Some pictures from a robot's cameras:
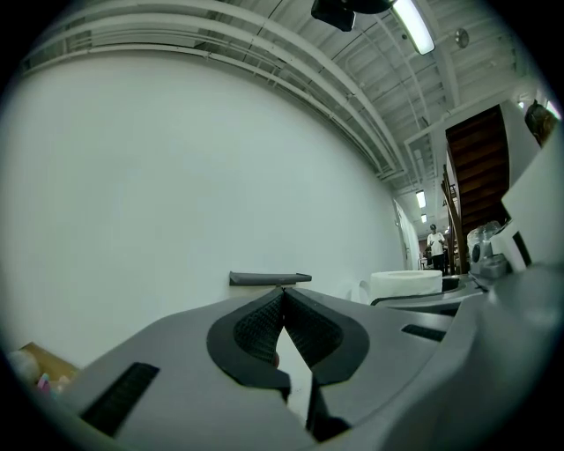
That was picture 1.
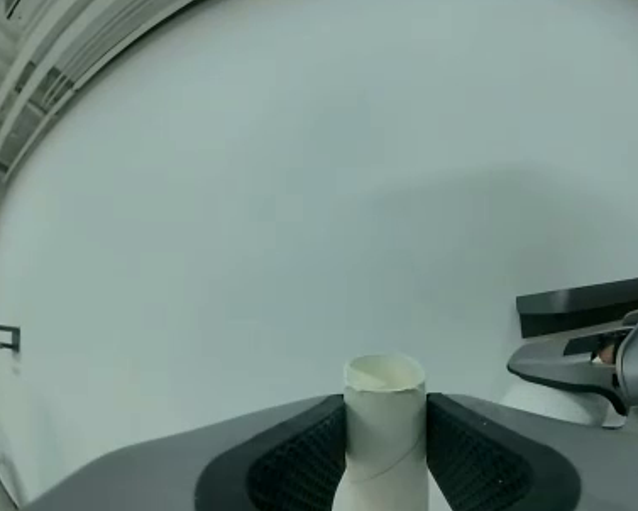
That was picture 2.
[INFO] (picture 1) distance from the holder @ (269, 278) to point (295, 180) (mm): 560
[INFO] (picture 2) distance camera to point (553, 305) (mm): 164
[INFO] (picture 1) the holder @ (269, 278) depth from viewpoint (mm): 402
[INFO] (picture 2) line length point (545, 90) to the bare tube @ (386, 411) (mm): 568
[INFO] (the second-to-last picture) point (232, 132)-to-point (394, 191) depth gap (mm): 2177
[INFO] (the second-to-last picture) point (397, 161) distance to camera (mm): 1692
